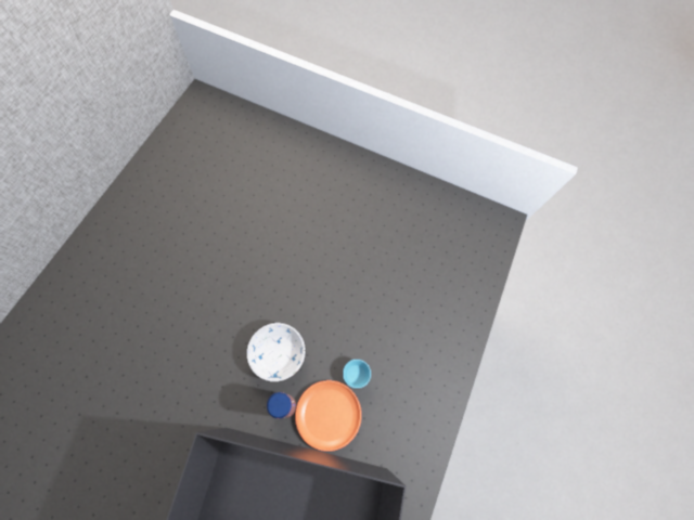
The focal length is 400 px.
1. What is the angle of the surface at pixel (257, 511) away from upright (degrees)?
Around 90 deg.
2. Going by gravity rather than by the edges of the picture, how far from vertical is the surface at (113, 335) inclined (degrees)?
Around 90 deg.
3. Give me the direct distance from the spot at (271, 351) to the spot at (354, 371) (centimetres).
Around 21.2 cm.
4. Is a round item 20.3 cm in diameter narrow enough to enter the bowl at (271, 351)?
No.
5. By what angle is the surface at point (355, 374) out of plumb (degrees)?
Around 89 deg.
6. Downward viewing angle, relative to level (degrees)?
Around 69 deg.
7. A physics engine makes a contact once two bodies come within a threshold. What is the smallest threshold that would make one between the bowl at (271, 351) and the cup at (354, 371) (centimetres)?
Around 10.1 cm.
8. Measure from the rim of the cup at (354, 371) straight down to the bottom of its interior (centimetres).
Around 4.0 cm.
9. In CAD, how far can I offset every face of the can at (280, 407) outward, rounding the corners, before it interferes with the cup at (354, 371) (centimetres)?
Around 12.7 cm.
